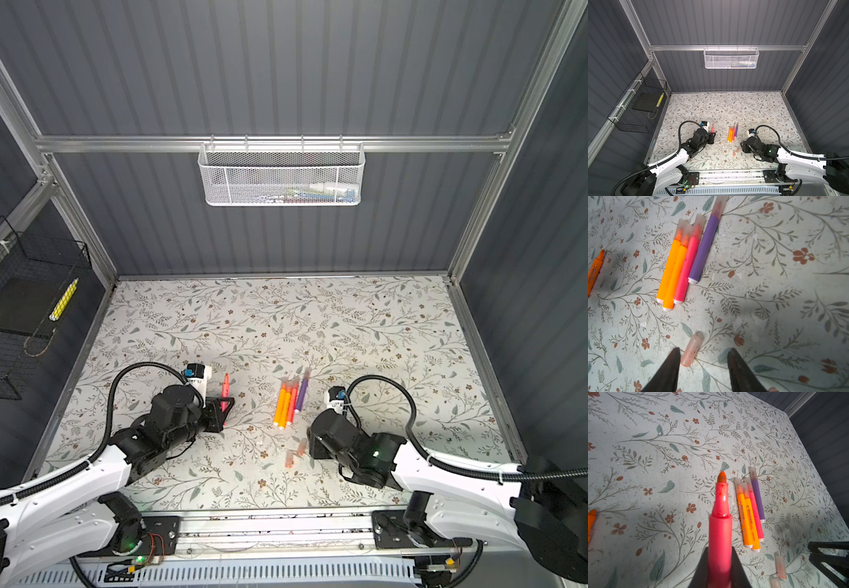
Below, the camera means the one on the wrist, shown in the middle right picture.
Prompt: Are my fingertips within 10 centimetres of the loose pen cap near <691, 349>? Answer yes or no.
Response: Yes

